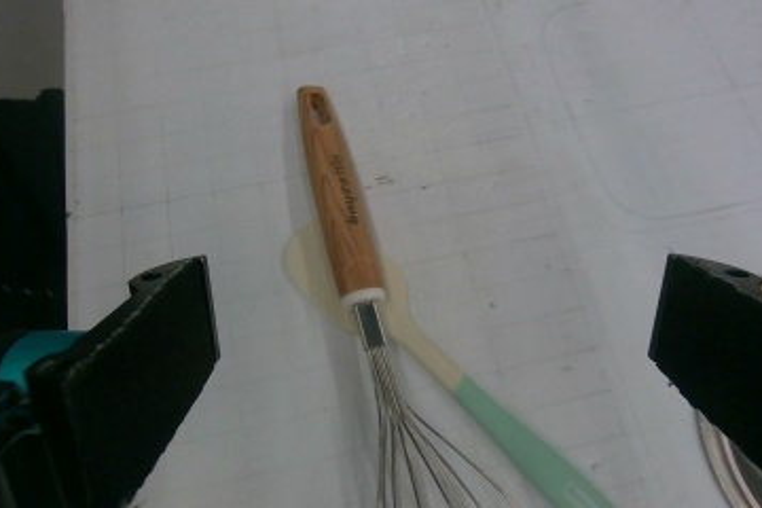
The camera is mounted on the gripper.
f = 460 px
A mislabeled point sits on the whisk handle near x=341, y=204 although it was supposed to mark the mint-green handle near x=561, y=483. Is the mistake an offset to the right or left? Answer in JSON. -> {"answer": "left"}
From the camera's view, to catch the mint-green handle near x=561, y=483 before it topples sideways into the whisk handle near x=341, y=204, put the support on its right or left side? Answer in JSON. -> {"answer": "left"}
